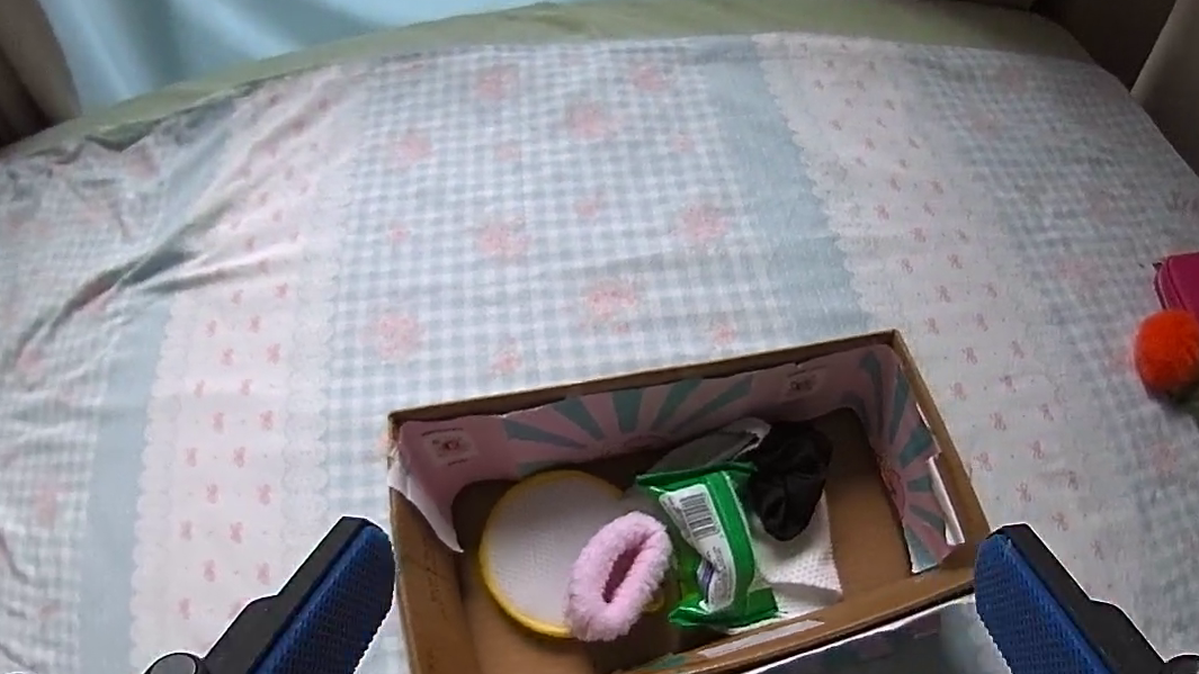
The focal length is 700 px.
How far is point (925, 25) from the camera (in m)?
0.798
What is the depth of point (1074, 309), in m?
0.569
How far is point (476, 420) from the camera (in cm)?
38.4
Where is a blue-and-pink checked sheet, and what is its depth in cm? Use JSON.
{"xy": [575, 227], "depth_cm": 57.6}
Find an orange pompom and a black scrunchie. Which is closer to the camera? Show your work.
Orange pompom: pixel (1172, 348), depth ≈ 49.3 cm
Black scrunchie: pixel (789, 486), depth ≈ 42.0 cm
Compare the depths: 42.0 < 49.3
Closer to the camera: black scrunchie
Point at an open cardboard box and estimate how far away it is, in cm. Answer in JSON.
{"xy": [452, 632], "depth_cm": 35.2}
